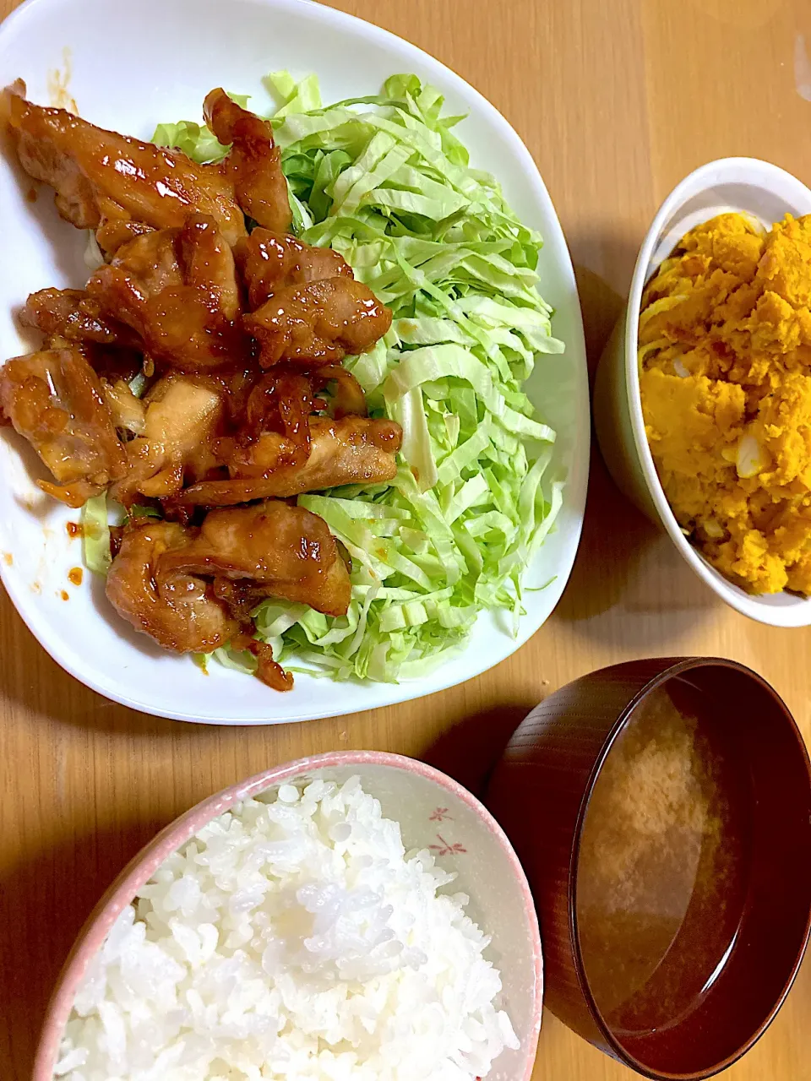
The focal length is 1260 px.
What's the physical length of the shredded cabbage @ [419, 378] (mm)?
169 millimetres.
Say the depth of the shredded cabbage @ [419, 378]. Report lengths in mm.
Approximately 352 millimetres.
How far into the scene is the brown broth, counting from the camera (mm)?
That's 366 millimetres.
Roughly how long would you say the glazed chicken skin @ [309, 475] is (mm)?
My estimate is 61 millimetres.
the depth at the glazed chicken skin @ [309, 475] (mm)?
336 millimetres, roughly.
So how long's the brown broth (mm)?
I'd say 104 millimetres.
